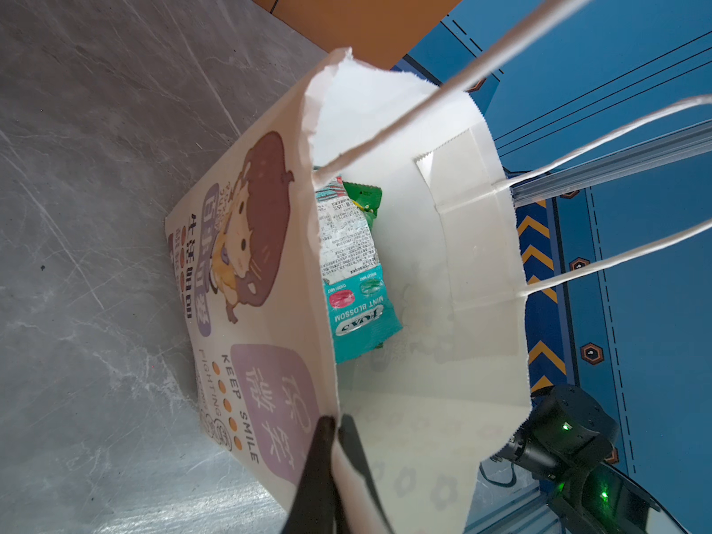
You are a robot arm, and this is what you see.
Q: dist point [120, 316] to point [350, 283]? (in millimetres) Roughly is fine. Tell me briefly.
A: Straight line: 222 mm.
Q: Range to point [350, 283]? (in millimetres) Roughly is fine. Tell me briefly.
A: Maybe 225 mm.
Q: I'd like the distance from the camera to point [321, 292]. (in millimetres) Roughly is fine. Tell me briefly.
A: 93 mm from the camera.
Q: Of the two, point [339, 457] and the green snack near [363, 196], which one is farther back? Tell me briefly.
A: The green snack near [363, 196], I'd say.
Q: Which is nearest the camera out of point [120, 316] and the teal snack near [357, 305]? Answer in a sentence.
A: The teal snack near [357, 305] sits closer.
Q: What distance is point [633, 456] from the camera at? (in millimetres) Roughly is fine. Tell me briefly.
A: Depth: 688 mm.
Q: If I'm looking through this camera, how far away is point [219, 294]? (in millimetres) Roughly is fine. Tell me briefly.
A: Roughly 162 mm from the viewpoint.
